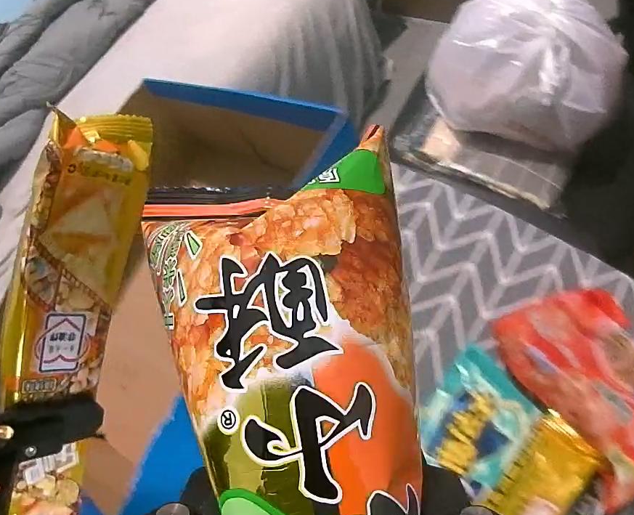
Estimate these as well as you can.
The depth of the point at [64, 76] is 112.9 cm.
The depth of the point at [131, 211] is 15.1 cm.
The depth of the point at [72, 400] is 14.9 cm.
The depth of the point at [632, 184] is 50.2 cm.
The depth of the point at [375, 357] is 7.6 cm.
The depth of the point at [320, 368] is 7.3 cm.
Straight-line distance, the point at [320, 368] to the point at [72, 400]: 12.7 cm.
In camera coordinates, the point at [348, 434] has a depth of 7.0 cm.
